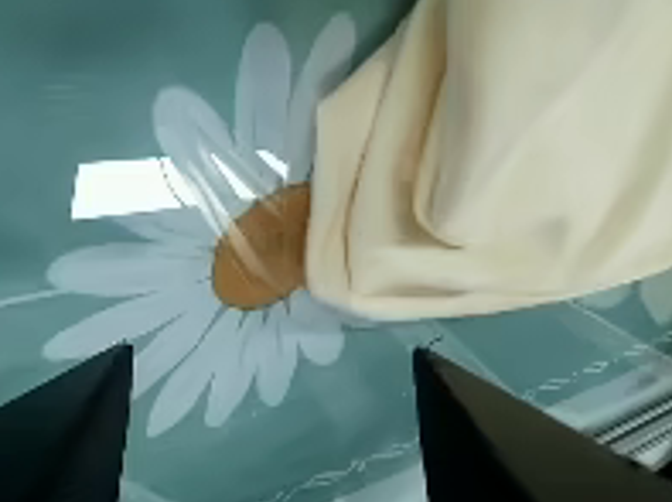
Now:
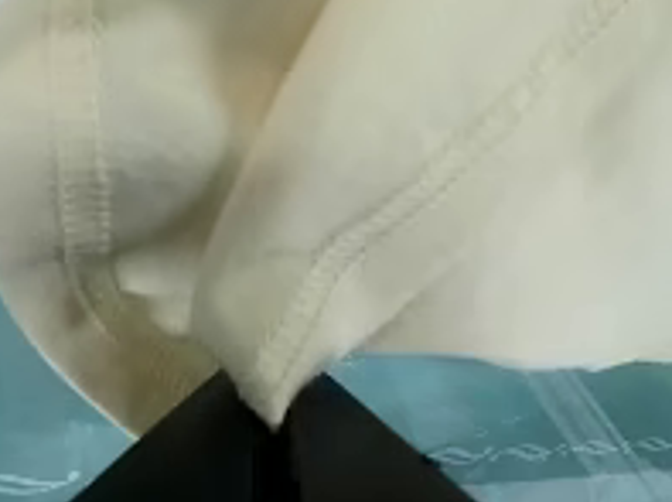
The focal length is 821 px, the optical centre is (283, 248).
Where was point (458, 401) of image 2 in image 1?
[317, 439]
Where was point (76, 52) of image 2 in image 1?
out of view
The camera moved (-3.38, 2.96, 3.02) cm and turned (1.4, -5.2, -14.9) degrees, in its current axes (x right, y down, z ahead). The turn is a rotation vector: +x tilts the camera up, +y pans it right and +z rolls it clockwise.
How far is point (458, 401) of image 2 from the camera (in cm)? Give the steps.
In image 1: (317, 439)
Lens distortion: small
With the camera's turn undone = (317, 439) rotated by (-1.4, 5.2, 14.9) degrees = (338, 473)
Shift in x = 338 - 458 = -120 px
Pixels from centre = 338 - 283 = 55 px
Depth = (focal length · move right - pixels from centre · move ahead) / shift = (821 · (-3.38) - 55 · 3.02) / (-120) = (-2774.98 - 166.1) / (-120) = -2941.08 / (-120) = 24.5 cm
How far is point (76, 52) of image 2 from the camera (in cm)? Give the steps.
In image 1: out of view, so can't triangulate
Depth by eye ≈ 12.3 cm
